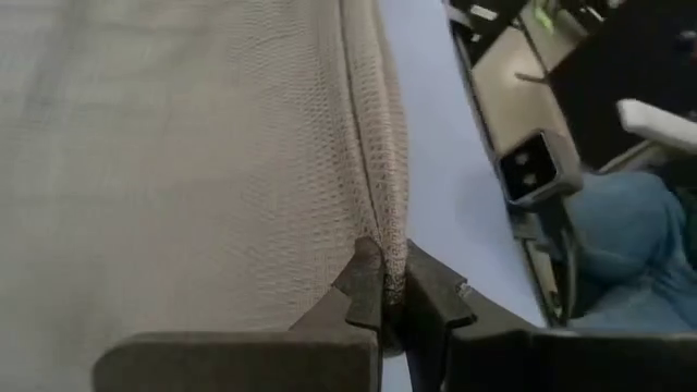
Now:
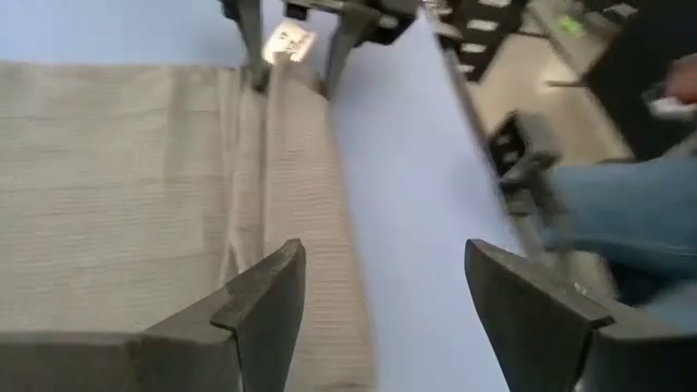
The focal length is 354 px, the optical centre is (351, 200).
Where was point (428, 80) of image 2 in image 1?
[440, 72]
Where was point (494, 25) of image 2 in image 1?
[495, 15]
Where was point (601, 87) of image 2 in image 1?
[565, 88]
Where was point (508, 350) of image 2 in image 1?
on the gripper
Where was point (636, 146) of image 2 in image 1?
[587, 149]
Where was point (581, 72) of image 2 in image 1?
[548, 69]
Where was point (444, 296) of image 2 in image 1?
hidden
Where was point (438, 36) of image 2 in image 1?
[450, 22]
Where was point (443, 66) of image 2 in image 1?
[456, 59]
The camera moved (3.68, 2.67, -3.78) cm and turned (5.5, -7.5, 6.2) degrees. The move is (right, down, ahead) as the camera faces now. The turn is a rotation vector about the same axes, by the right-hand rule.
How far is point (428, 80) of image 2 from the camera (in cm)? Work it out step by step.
Same point in image 1: (440, 72)
Lens distortion: small
Corrected for the turn = (440, 72) rotated by (-5.5, 7.5, -6.2) degrees = (475, 94)
Disparity in x = 475 − 428 = 47 px
Pixels from centre = 475 − 351 = 124 px
Depth = (focal length × move right − pixels from centre × move ahead) / disparity = (354 × 3.68 − 124 × (-3.78)) / 47 = (1302.72 − (-468.72)) / 47 = 1771.44 / 47 = 37.7 cm
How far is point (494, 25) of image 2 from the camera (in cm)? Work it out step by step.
Same point in image 1: (495, 15)
Lens distortion: small
Corrected for the turn = (495, 15) rotated by (-5.5, 7.5, -6.2) degrees = (524, 30)
Disparity in x = 524 − 494 = 30 px
Pixels from centre = 524 − 351 = 173 px
Depth = (focal length × move right − pixels from centre × move ahead) / disparity = (354 × 3.68 − 173 × (-3.78)) / 30 = (1302.72 − (-653.94)) / 30 = 1956.66 / 30 = 65.2 cm
